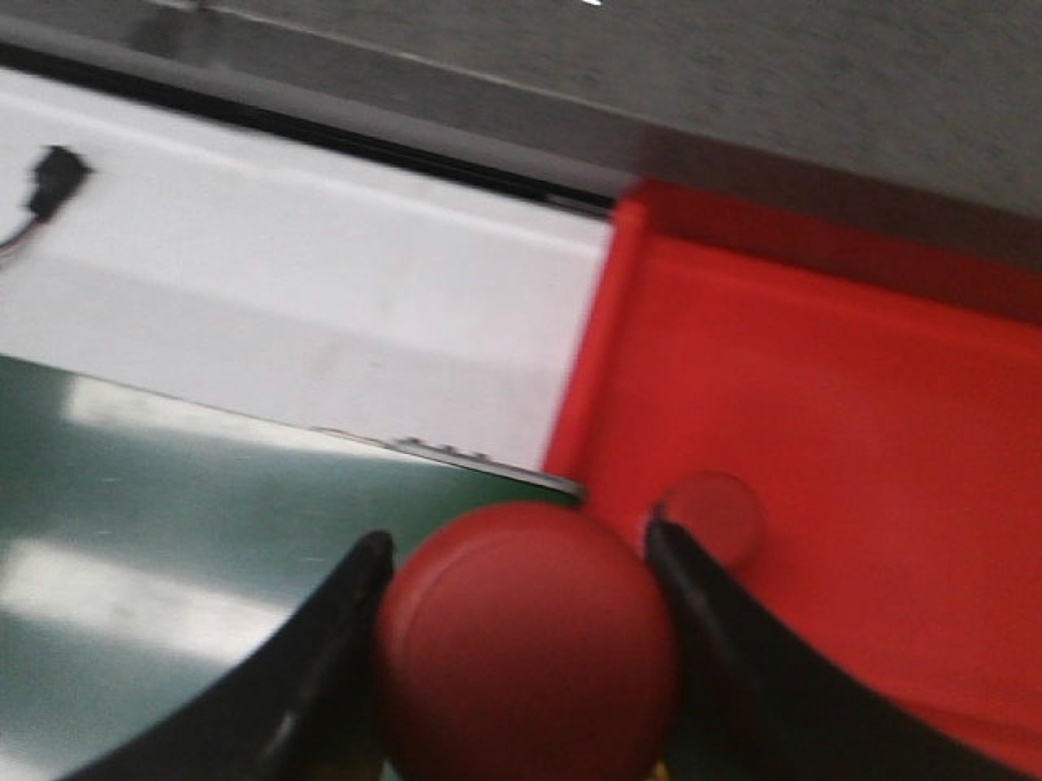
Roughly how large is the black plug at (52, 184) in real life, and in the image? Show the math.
Real span ≈ 3.7 cm
Edge pixels: (33, 212), (74, 153)
Span in the image = sqrt((74 - 33)^2 + (212 - 153)^2) = 72 px
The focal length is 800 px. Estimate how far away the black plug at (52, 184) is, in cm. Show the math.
Depth = focal length * real span / span in the image = 800 * 3.7 / 72 = 41.1 cm
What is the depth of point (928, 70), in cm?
37.8
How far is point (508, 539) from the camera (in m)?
0.096
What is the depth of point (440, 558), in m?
0.096
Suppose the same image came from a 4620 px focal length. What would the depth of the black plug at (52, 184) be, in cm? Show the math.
Depth = focal length * real span / span in the image = 4620 * 3.7 / 72 = 237.4 cm
